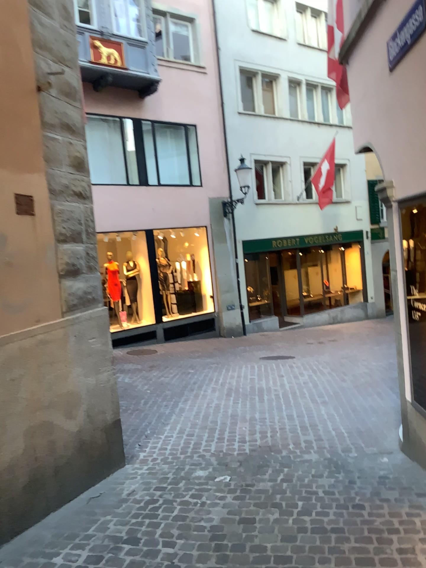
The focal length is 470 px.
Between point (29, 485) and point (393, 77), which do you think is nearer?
point (29, 485)

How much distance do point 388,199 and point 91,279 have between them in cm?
244

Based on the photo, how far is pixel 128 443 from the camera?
4.53m

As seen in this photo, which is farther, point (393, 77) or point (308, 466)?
point (308, 466)

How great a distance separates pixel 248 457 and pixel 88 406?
1.40 meters

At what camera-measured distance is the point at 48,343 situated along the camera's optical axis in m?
3.28

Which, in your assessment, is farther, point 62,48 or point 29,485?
point 62,48

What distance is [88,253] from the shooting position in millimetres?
3861

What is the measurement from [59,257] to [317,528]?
97.4 inches

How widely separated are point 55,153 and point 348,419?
3727 mm

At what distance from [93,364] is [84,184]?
1.45 m

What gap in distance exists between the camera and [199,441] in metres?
4.43

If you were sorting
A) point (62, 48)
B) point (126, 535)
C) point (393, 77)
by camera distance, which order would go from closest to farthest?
point (126, 535)
point (393, 77)
point (62, 48)

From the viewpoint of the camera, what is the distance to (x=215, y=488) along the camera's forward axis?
134 inches

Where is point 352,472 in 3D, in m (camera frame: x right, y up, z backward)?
(1.05, -1.46, -3.53)

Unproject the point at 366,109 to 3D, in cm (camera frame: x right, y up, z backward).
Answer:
(134, 148, -412)

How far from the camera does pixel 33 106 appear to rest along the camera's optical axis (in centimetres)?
323

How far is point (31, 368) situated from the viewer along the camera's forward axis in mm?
3090

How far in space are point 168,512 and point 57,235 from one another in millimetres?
2071

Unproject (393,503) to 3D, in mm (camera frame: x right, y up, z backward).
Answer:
(1134, -1417, -2959)

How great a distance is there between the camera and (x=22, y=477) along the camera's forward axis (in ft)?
9.62

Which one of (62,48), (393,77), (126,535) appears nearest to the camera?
(126,535)

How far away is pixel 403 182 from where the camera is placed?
3.44 meters
